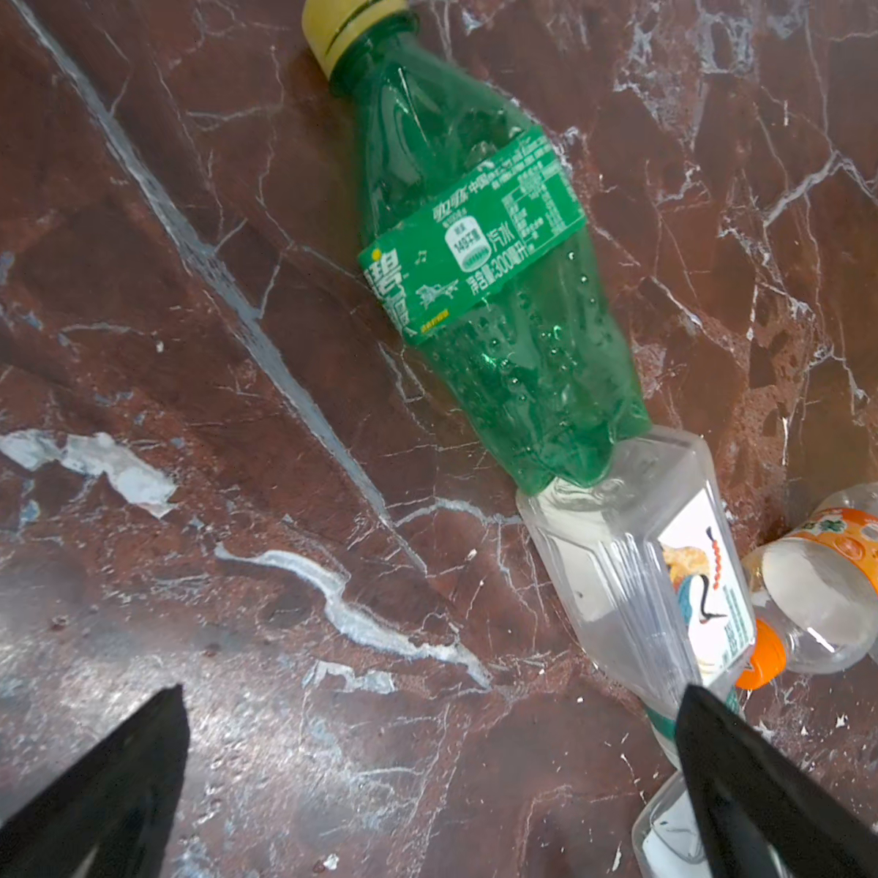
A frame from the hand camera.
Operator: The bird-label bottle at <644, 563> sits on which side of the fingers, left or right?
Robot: right
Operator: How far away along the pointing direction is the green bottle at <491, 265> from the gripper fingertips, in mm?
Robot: 96
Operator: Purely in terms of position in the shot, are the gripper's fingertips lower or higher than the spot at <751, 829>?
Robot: higher
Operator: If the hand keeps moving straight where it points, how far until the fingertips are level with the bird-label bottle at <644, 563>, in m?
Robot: 0.063
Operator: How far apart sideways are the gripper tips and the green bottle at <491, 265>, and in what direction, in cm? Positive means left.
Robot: -2.0
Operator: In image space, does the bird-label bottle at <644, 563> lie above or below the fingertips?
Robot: above
